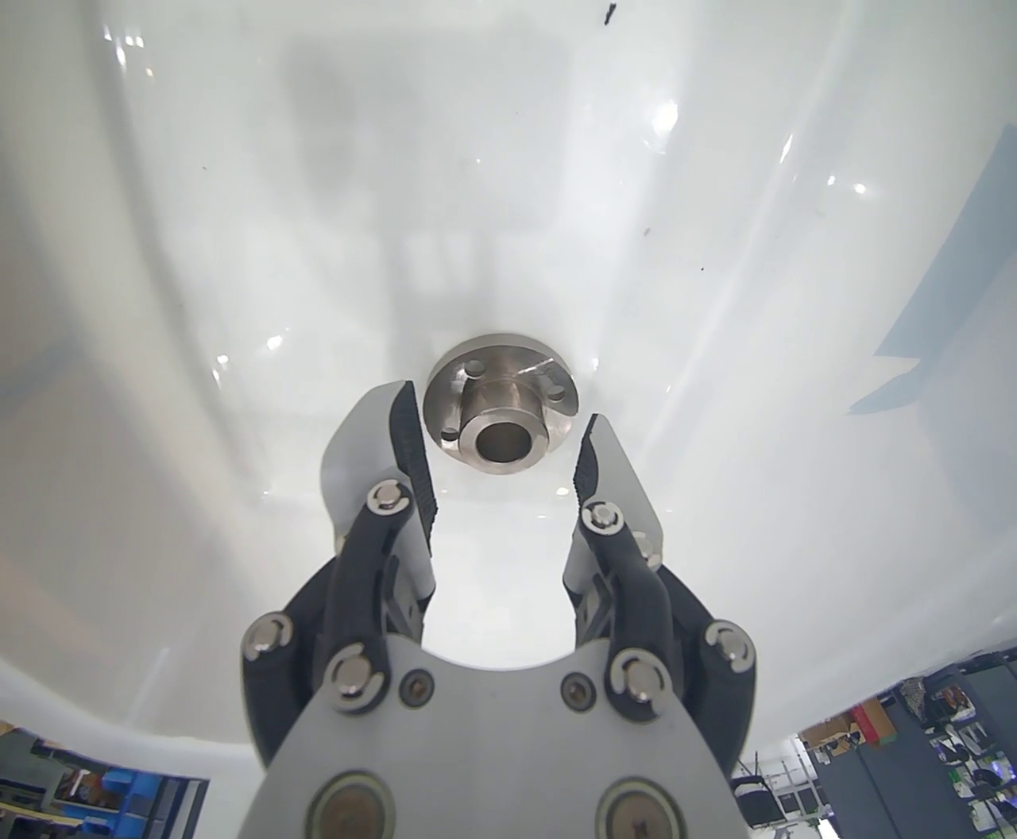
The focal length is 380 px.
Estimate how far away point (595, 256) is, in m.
0.112
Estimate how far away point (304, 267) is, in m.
0.109
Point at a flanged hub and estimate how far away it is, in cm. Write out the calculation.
Location: (497, 389)
Endpoints: (434, 368), (566, 435)
Size in pixels = sqrt((566 - 434)^2 + (435 - 368)^2) = 148 px
Real size ≈ 5.3 cm
Distance from the camera = focal length * real size / size in pixels = 380 * 5.3 / 148 = 13.6 cm
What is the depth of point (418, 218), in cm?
10.3
